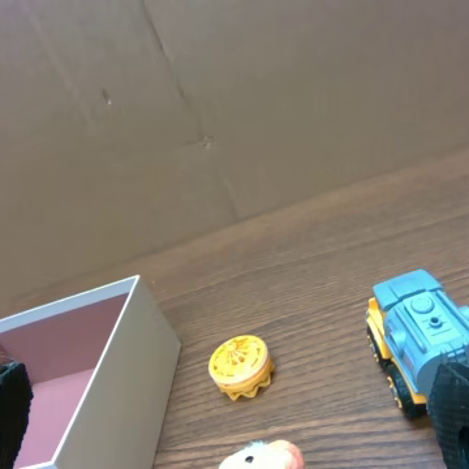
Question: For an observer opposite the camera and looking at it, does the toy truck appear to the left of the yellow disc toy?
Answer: yes

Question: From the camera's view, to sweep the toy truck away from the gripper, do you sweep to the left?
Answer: no

